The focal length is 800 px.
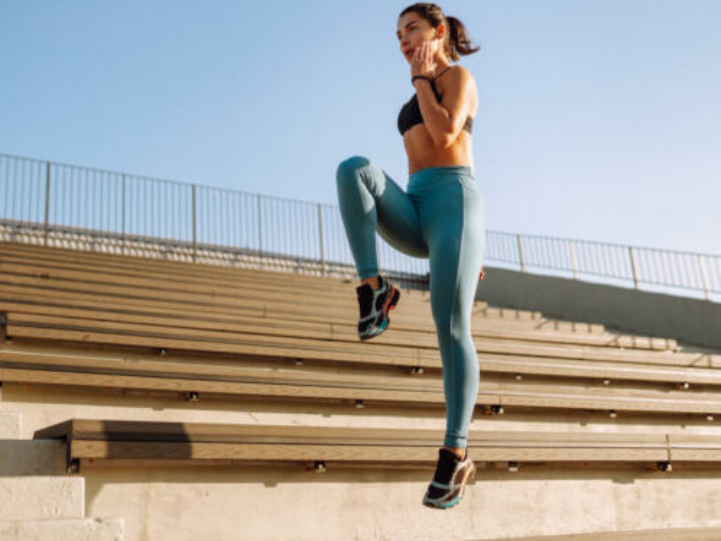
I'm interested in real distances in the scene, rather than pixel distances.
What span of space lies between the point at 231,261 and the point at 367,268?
12.4m

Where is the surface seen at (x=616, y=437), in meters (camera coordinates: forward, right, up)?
(3.58, 1.11, -0.72)

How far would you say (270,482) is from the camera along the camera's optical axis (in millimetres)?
2762

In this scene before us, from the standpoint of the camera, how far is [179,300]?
6010mm

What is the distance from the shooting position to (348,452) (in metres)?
2.77

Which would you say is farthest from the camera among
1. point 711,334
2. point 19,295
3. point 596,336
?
point 711,334

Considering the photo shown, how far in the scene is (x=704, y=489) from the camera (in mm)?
3786

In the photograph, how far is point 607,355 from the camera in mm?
6058

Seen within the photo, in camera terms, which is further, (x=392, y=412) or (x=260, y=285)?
(x=260, y=285)

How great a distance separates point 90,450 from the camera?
236 cm

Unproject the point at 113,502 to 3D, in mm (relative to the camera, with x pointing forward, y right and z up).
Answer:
(2497, -778, -730)

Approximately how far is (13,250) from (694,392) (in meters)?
5.76

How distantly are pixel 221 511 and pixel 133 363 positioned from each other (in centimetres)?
109

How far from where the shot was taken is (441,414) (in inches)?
159

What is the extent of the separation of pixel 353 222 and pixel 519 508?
1545 millimetres

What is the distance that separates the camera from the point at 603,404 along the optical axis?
435cm

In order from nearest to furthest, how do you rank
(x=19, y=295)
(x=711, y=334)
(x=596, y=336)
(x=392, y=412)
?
(x=392, y=412) → (x=19, y=295) → (x=596, y=336) → (x=711, y=334)

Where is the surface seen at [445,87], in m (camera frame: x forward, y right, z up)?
(2.41, 0.26, 0.55)

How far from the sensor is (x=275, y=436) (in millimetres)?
2693

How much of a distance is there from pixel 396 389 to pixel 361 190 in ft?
5.76

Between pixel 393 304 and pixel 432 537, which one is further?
pixel 432 537

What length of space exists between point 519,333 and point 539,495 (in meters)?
3.26
